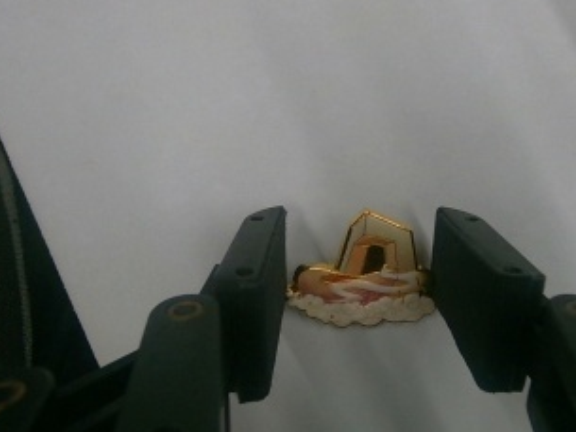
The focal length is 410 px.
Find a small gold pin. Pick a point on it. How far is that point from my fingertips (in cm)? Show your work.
Where the fingertips would meet: pixel (349, 236), depth: about 11.2 cm
Small gold pin: pixel (363, 291), depth: about 8.9 cm
Forward = object depth - fingertip depth = 8.9 - 11.2 = -2.3 cm
Right of the fingertips: about 0.1 cm
Down from the fingertips: about 1.1 cm
Total distance = sqrt(forward^2 + right^2 + down^2) = sqrt((-2.3)^2 + 0.1^2 + 1.1^2) = 2.6 cm
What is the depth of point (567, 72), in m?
0.117
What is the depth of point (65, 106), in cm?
11.4
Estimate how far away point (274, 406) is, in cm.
10.8
